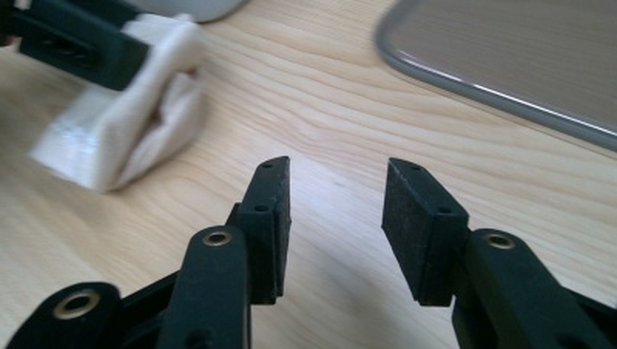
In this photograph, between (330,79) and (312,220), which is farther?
(330,79)

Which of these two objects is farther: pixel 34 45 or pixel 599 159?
pixel 599 159

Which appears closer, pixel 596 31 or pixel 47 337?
pixel 47 337

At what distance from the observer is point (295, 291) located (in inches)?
4.89

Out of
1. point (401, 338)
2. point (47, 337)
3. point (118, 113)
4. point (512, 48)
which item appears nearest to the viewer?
point (47, 337)

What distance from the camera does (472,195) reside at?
0.460 feet

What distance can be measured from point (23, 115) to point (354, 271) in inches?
8.03

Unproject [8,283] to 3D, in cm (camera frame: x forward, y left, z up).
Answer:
(13.5, 12.0, -4.4)

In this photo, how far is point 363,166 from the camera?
153 millimetres

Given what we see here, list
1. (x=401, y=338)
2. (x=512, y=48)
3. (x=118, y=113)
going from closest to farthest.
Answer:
1. (x=401, y=338)
2. (x=118, y=113)
3. (x=512, y=48)

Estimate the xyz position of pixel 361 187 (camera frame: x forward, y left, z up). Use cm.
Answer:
(14.7, -2.3, -0.6)

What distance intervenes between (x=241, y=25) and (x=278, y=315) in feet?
0.617

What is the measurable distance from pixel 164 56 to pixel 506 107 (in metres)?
0.162

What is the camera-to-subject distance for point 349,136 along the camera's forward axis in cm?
16.4

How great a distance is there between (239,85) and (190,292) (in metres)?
0.155

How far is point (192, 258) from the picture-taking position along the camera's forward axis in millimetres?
62

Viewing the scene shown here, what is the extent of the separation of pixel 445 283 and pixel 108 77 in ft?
0.460

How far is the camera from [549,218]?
0.433 feet

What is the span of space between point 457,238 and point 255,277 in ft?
0.146

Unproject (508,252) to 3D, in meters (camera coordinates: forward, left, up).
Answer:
(0.061, -0.037, -0.014)

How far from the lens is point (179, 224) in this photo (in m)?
0.144

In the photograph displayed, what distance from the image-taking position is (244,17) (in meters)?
0.231

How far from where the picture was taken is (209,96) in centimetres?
18.8
